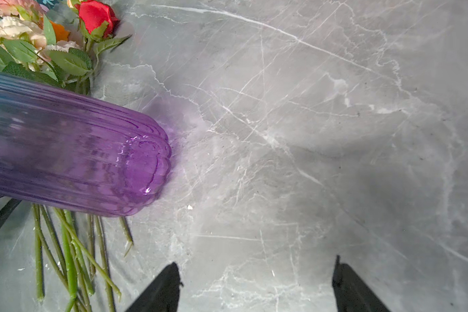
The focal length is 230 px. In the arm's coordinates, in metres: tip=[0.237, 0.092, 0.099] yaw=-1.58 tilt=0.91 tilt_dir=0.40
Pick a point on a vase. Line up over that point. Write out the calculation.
Vase: pixel (11, 136)
Going straight down, the gripper lands at: (307, 256)
Gap right in the picture ≈ -0.153 m
Gap up in the picture ≈ 0.071 m
Picture right, in the arm's axes = (cos(yaw), sin(yaw)) = (cos(-1.58), sin(-1.58)) = (-0.009, -1.000)
Picture up, in the arm's axes = (-sin(yaw), cos(yaw)) = (1.000, -0.009)
Move = gap right * picture right + gap up * picture up = -0.153 * (-0.009, -1.000) + 0.071 * (1.000, -0.009) = (0.072, 0.152) m
Goal = tip + move = (0.237, 0.092) + (0.072, 0.152) = (0.309, 0.244) m
Distance to move = sqrt(0.072^2 + 0.152^2) = 0.168 m
Lined up to begin with (within 0.02 m)? 0.168 >= 0.02, so no
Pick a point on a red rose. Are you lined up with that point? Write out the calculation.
Red rose: pixel (94, 12)
Going straight down, the gripper lands at: (307, 256)
Gap right in the picture ≈ -0.296 m
Gap up in the picture ≈ 0.321 m
Picture right, in the arm's axes = (cos(yaw), sin(yaw)) = (cos(-1.58), sin(-1.58)) = (-0.009, -1.000)
Picture up, in the arm's axes = (-sin(yaw), cos(yaw)) = (1.000, -0.009)
Move = gap right * picture right + gap up * picture up = -0.296 * (-0.009, -1.000) + 0.321 * (1.000, -0.009) = (0.324, 0.293) m
Goal = tip + move = (0.237, 0.092) + (0.324, 0.293) = (0.561, 0.385) m
Distance to move = sqrt(0.324^2 + 0.293^2) = 0.437 m
Lined up (within 0.02 m)? 0.437 >= 0.02, so no
